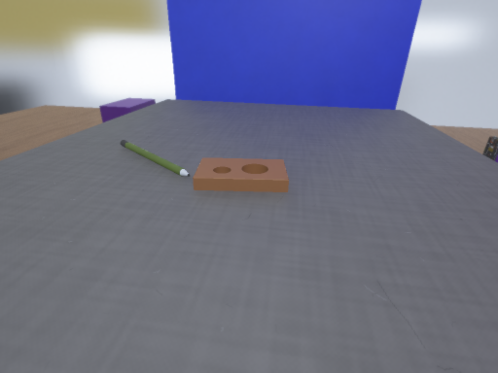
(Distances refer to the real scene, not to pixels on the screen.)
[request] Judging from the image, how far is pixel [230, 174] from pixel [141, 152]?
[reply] 12.6 centimetres
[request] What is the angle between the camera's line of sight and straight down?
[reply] 64 deg
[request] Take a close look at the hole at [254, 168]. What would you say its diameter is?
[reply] 2.5 centimetres
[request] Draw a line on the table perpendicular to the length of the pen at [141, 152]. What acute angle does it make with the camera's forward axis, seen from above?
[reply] 44 deg
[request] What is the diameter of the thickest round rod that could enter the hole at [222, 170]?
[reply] 1.6 centimetres
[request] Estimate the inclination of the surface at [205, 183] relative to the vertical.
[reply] 2 deg
